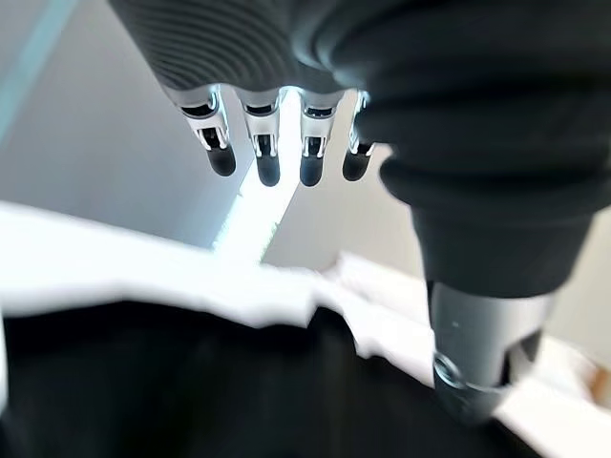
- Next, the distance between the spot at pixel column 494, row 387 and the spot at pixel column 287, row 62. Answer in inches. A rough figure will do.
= 4
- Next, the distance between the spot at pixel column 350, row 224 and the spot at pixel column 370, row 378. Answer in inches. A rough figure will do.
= 23
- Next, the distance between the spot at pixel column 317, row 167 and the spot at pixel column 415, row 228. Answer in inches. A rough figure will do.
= 5
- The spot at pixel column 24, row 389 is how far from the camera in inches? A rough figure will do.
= 6
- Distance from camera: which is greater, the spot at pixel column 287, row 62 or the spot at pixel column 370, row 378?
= spot at pixel column 370, row 378
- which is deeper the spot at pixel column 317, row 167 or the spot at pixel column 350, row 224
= spot at pixel column 350, row 224
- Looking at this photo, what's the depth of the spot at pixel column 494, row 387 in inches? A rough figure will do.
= 4
